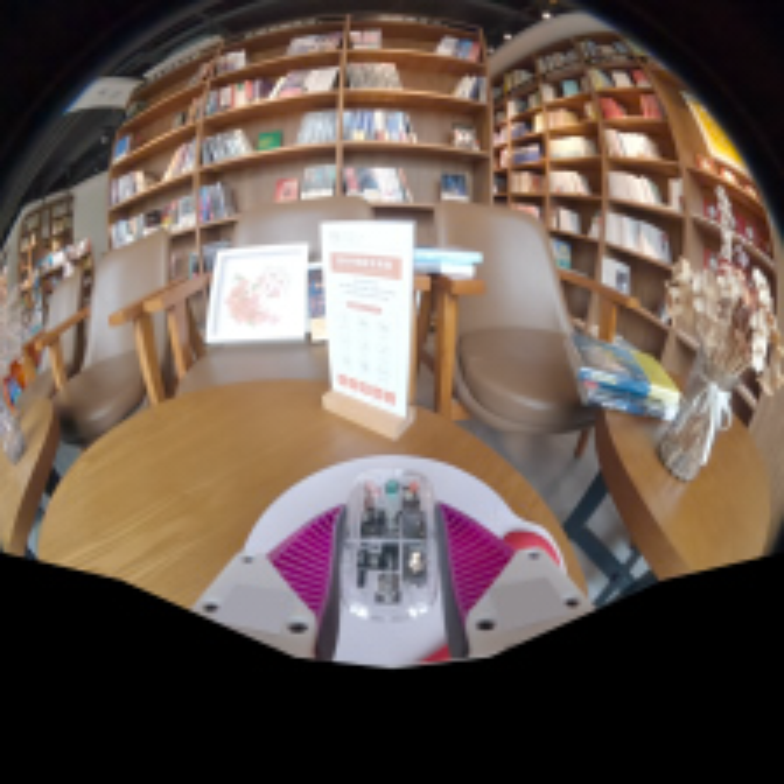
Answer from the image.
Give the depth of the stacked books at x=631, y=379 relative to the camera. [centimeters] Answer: Around 37.0 cm.
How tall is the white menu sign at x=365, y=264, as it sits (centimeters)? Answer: Around 21.1 cm.
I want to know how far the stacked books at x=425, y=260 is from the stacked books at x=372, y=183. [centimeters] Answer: Around 124.0 cm.
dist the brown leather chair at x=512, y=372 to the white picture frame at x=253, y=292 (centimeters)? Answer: Around 72.3 cm.
